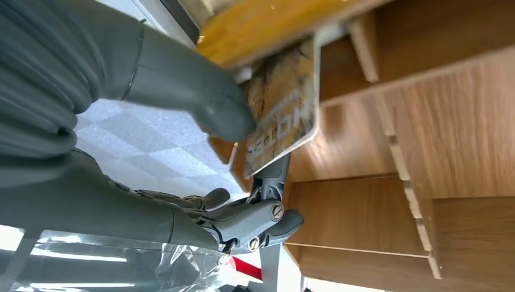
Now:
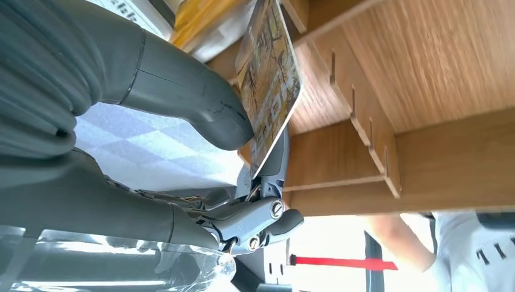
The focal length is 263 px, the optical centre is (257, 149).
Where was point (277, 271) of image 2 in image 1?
out of view
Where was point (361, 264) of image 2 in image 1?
out of view
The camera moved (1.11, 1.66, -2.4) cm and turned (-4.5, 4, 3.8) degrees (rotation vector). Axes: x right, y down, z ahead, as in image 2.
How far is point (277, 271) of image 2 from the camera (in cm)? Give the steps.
Same point in image 1: out of view, so can't triangulate
Depth: about 117.7 cm
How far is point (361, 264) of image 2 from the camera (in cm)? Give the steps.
Same point in image 1: out of view, so can't triangulate
Depth: about 127.7 cm
